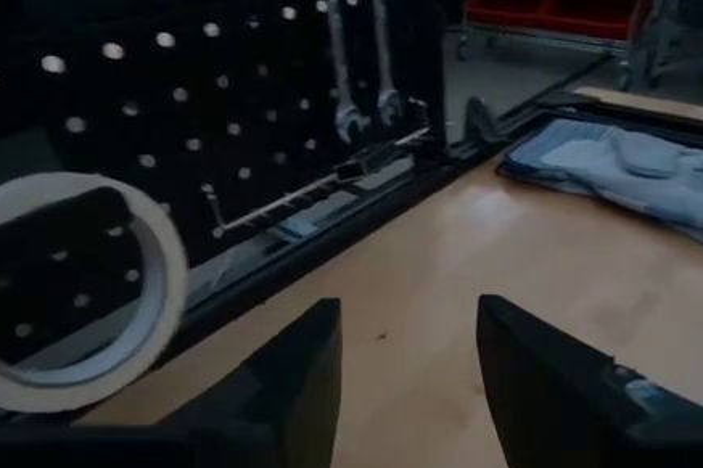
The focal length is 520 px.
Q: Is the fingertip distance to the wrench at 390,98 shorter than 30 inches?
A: yes
